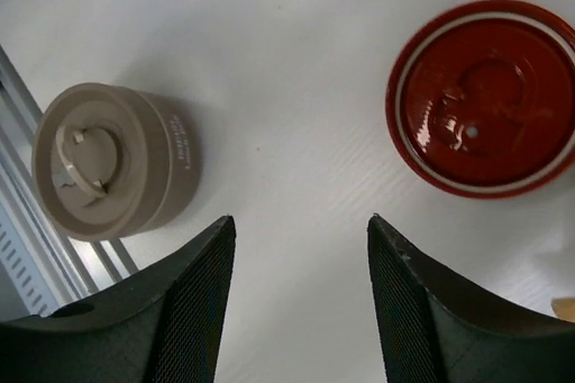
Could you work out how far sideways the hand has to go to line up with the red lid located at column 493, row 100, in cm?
Approximately 11.5 cm right.

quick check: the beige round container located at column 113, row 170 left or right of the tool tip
Confirmed: left.

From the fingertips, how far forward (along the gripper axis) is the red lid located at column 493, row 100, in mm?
About 119 mm, forward only.

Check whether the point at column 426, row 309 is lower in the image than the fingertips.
Yes.

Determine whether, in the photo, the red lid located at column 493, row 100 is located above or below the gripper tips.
The red lid located at column 493, row 100 appears above the gripper tips in the photo.

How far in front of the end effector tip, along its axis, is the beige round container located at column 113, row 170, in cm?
Estimated 11.4 cm.

